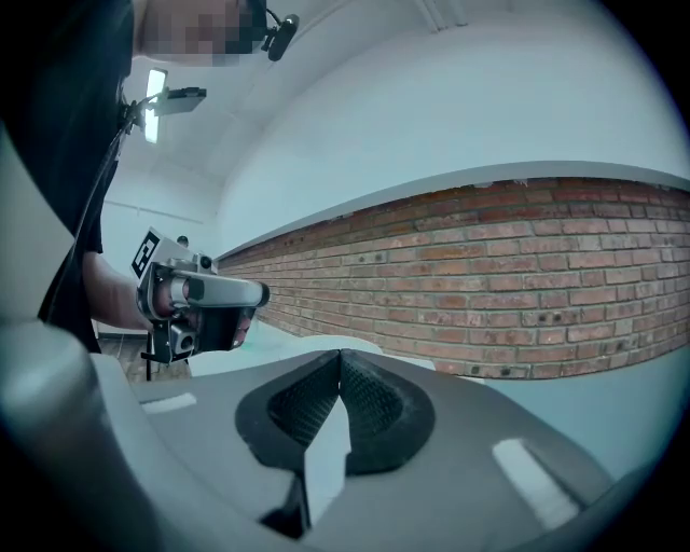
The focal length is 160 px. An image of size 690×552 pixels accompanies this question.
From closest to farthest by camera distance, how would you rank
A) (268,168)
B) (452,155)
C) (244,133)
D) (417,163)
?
1. (452,155)
2. (417,163)
3. (268,168)
4. (244,133)

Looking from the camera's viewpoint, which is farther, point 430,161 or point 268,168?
point 268,168

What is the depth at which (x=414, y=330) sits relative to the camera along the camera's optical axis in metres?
0.55

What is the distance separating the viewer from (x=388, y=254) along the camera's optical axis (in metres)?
0.65

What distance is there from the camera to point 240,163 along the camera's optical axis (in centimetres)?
200.8

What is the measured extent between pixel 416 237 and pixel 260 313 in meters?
1.27

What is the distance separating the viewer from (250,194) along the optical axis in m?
1.37

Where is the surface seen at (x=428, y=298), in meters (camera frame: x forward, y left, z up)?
(0.533, -0.300, -0.108)

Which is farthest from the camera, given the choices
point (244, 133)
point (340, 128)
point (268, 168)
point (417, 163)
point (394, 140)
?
point (244, 133)

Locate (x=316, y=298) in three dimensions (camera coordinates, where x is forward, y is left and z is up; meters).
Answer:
(0.863, 0.148, -0.164)

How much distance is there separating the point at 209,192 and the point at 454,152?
143.41 inches

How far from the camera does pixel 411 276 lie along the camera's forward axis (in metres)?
0.58

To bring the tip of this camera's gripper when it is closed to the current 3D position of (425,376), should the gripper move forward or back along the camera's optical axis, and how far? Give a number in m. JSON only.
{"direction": "back", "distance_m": 0.039}

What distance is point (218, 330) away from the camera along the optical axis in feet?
0.49

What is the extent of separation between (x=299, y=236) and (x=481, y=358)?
3.581 ft

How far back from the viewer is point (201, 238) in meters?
2.34

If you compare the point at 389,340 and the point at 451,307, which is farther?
the point at 389,340

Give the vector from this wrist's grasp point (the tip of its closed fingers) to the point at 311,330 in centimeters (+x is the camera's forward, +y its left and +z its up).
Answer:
(74.5, 17.3, -29.2)

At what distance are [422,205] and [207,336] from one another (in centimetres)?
71.1

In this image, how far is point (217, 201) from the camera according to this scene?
8.243ft

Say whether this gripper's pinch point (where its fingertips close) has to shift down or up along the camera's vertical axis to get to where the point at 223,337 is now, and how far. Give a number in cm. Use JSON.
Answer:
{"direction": "down", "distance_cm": 2.8}

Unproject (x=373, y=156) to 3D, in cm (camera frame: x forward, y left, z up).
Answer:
(57.6, -12.0, 44.6)

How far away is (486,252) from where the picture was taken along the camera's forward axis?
430 millimetres

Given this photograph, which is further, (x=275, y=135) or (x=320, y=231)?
(x=275, y=135)

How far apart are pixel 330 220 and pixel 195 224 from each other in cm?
294.8

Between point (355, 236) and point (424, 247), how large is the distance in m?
0.32

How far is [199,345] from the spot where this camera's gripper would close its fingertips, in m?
0.17
